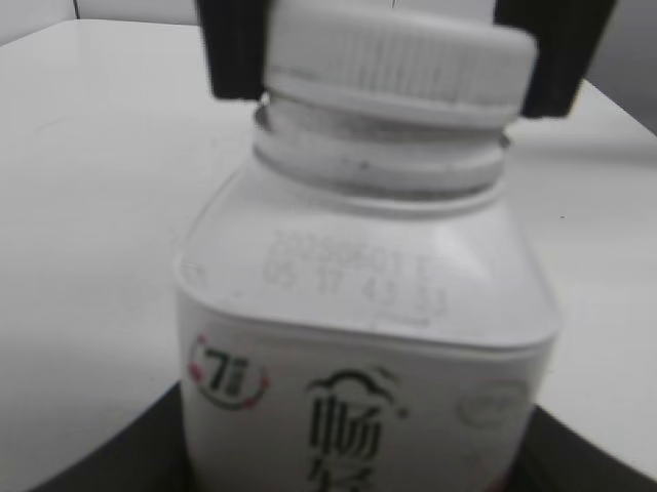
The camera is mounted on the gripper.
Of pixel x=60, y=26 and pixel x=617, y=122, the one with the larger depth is pixel x=60, y=26.
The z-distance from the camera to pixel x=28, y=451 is 15.0 centimetres.
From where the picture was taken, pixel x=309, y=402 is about 6.3 centimetres away.
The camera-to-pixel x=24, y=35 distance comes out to 55.6 centimetres.
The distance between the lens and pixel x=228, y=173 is 30.6 centimetres.
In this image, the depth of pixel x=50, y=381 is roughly 17.2 centimetres.
